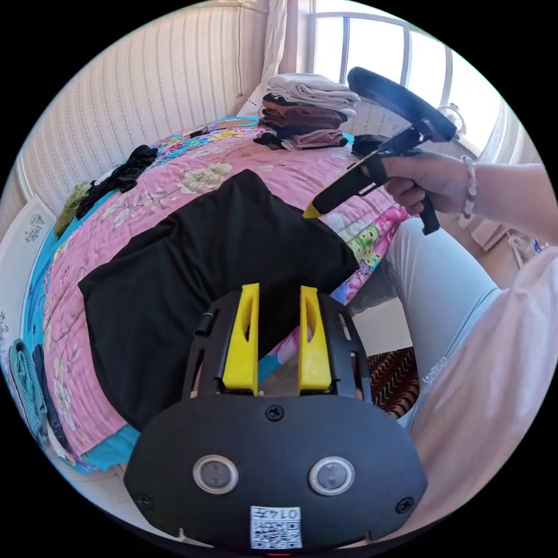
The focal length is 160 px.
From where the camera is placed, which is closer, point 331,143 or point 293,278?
point 293,278

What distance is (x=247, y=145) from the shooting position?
0.58m

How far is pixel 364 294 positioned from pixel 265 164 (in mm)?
602

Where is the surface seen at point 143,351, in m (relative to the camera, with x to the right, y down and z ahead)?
(-0.207, 0.099, 0.179)

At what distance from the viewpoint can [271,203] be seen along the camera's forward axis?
297mm

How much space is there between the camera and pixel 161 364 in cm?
17.8

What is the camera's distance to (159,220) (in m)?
0.34

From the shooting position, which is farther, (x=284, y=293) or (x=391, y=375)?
(x=391, y=375)

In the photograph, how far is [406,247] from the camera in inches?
13.72

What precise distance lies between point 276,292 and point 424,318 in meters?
0.29

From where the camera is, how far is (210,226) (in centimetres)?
28.1

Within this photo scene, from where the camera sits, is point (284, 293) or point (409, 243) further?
point (409, 243)

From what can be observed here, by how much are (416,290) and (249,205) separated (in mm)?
396

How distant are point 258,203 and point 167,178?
49.3 cm

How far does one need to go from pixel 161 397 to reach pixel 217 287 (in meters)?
0.19

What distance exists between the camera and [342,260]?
29.2cm

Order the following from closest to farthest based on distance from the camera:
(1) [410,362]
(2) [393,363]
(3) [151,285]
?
(3) [151,285]
(1) [410,362]
(2) [393,363]

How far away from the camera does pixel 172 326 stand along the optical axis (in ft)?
0.66

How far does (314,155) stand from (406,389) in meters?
0.78

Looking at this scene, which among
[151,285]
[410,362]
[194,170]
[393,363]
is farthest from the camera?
[194,170]

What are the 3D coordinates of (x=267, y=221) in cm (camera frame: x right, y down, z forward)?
(-2.7, -11.4, 28.1)

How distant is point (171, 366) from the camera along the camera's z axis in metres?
0.18

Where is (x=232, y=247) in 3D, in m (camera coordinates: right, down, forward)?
(-0.082, -0.060, 0.259)
